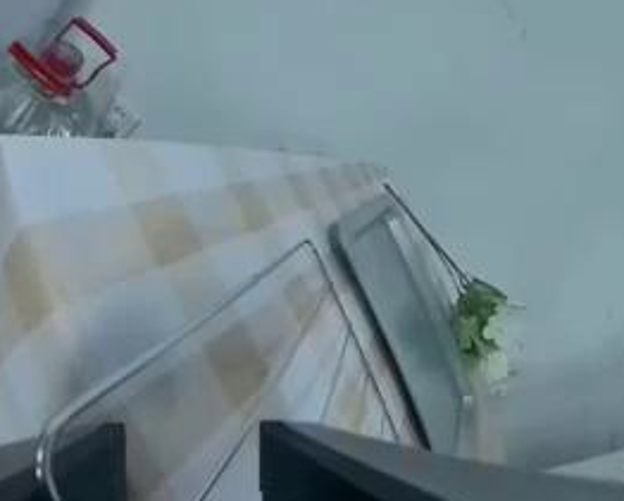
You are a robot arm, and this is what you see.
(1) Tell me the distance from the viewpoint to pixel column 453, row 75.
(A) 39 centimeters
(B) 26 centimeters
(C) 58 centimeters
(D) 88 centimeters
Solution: C
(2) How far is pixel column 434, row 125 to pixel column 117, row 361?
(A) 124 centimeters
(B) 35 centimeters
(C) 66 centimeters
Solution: C
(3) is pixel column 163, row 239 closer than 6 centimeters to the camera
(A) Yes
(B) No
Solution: B
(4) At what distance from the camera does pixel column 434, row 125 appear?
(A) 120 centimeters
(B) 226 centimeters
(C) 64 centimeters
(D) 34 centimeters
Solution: C
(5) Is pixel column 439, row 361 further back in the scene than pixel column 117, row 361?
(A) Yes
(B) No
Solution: A
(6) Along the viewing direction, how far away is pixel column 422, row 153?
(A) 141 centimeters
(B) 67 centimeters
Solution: B
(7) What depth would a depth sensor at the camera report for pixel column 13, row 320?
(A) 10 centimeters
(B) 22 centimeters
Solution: A
